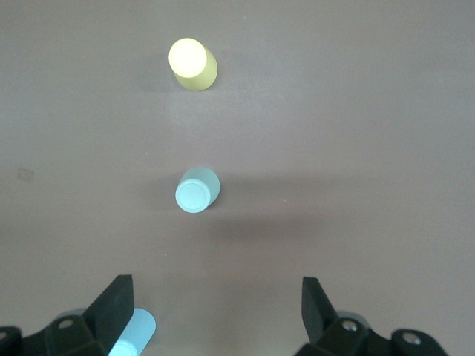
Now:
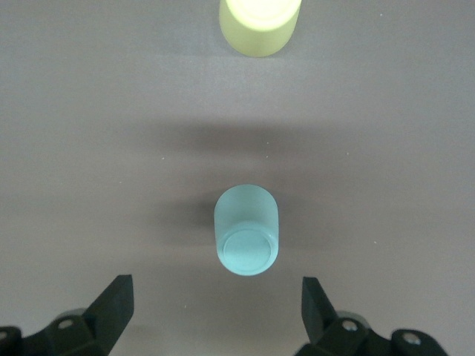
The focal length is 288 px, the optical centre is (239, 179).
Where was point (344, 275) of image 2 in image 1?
[269, 225]
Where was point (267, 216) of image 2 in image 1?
[206, 179]
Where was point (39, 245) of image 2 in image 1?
[71, 215]
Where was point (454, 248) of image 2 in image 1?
[337, 201]
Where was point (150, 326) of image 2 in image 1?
[143, 271]
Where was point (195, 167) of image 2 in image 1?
[167, 158]
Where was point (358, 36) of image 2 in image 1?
[253, 76]
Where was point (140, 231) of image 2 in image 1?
[134, 201]
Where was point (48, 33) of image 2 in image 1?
[81, 86]
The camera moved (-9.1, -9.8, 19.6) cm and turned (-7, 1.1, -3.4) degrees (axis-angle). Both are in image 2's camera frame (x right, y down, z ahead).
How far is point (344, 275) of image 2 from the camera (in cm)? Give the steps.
In image 1: (269, 225)
Lens distortion: small
Without the rotation = (269, 225) rotated by (7, -1.1, 3.4) degrees = (261, 191)
Shift in y = 191 - 275 = -84 px
Pixels from centre = 191 - 179 = 12 px
Depth = (focal length · move down - pixels from centre · move ahead) / shift = (288 · (-9.8) - 12 · 19.6) / (-84) = (-2822.4 - 235.2) / (-84) = -3057.6 / (-84) = 36.4 cm
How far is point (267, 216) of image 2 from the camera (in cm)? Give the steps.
In image 1: (206, 179)
Lens distortion: small
Without the rotation = (206, 179) rotated by (7, -1.1, 3.4) degrees = (201, 141)
Shift in y = 141 - 216 = -75 px
Pixels from centre = 141 - 179 = -38 px
Depth = (focal length · move down - pixels from centre · move ahead) / shift = (288 · (-9.8) - (-38) · 19.6) / (-75) = (-2822.4 - (-744.8)) / (-75) = -2077.6 / (-75) = 27.7 cm
